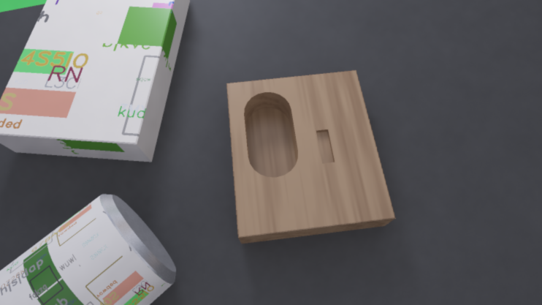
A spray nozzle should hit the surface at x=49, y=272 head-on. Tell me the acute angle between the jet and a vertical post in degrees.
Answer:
approximately 7°
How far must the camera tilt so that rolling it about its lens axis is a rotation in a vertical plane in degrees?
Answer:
approximately 68°
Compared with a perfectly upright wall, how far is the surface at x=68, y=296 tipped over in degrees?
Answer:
approximately 69°
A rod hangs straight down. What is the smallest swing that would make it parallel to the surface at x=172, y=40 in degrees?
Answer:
approximately 0°
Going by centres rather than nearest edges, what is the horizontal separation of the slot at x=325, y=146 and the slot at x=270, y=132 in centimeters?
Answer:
approximately 4 centimeters
